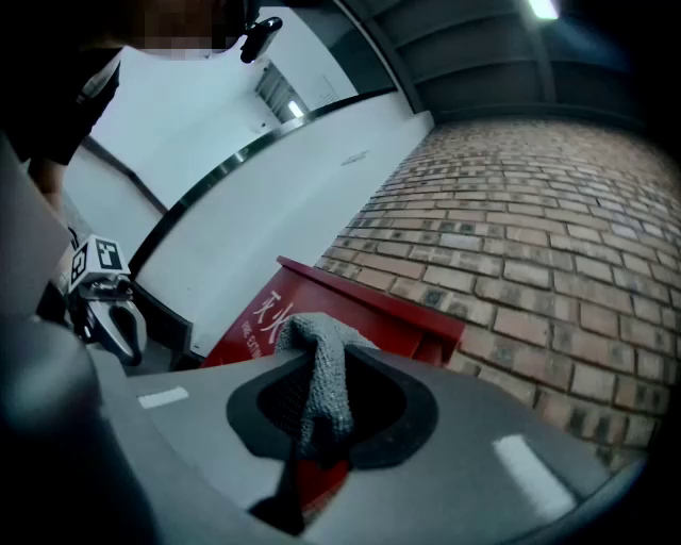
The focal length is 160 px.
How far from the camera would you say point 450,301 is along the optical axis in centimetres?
30.0

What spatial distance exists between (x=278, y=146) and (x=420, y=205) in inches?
26.85

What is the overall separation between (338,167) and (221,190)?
0.587 m

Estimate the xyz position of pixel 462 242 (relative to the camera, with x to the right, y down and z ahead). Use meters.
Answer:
(0.328, -0.065, 0.367)

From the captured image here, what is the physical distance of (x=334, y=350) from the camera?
8.5 cm

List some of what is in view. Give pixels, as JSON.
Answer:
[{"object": "grey knitted cloth", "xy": [319, 393]}]

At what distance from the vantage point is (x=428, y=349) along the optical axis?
0.116 m

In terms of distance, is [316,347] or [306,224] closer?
[316,347]

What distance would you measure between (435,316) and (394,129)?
1380 millimetres

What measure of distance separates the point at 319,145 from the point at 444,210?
0.687m

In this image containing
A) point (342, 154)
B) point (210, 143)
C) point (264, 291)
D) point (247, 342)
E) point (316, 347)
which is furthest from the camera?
point (342, 154)

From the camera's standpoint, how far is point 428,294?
0.340 meters

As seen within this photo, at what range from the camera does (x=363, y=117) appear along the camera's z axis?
831 mm

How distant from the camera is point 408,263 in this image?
424 mm

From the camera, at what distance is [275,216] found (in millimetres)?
672

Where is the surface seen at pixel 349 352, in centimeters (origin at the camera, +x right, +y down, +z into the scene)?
(0.6, 5.0, 8.6)

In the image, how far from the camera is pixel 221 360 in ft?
0.811

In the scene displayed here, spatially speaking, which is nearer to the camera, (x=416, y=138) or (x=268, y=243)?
(x=268, y=243)
